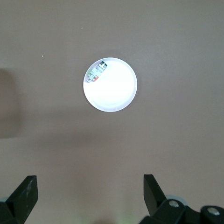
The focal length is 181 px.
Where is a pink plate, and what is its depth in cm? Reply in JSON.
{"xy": [113, 93], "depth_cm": 63.3}
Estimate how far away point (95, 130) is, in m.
0.663
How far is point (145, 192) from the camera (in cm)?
14.5
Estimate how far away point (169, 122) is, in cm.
64.8
